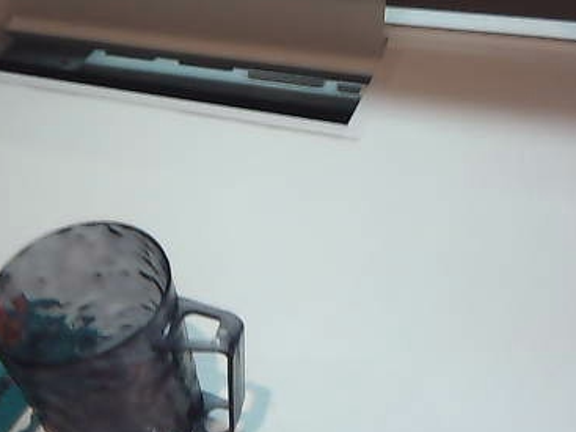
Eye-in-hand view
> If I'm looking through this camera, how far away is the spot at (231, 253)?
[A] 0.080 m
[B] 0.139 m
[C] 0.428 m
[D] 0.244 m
[C] 0.428 m
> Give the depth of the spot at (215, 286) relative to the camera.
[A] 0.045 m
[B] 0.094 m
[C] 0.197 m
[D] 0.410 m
[D] 0.410 m
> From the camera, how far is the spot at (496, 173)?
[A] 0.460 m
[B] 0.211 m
[A] 0.460 m
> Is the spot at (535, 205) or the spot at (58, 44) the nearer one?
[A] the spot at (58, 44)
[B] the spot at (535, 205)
[B] the spot at (535, 205)
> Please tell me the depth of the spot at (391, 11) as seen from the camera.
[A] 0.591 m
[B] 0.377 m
[A] 0.591 m
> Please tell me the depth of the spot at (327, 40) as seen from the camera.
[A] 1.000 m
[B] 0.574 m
[B] 0.574 m
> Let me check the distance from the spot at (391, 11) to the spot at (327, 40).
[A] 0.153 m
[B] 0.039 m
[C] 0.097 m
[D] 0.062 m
[D] 0.062 m
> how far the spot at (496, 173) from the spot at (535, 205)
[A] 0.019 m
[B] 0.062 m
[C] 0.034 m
[C] 0.034 m
